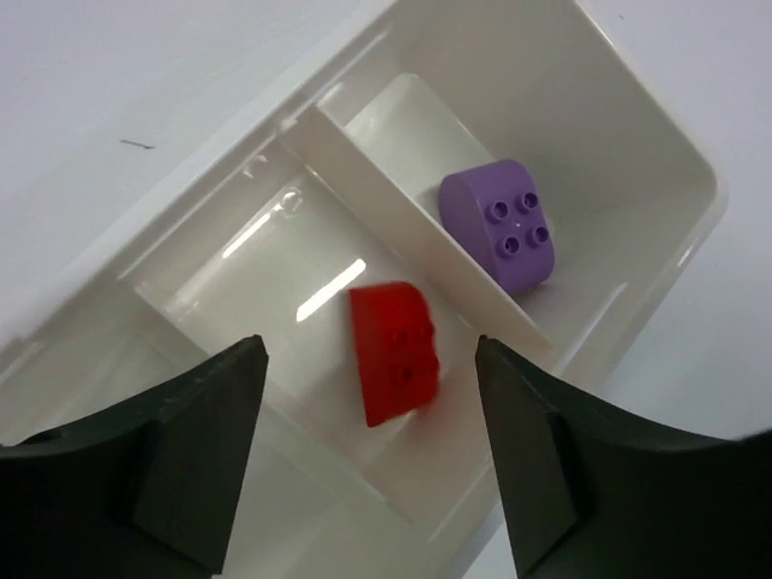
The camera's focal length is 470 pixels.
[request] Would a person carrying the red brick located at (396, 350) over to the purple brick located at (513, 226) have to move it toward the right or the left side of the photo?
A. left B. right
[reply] B
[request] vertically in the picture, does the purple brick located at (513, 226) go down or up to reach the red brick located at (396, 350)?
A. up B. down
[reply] B
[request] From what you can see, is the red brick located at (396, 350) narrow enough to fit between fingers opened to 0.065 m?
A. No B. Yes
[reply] B
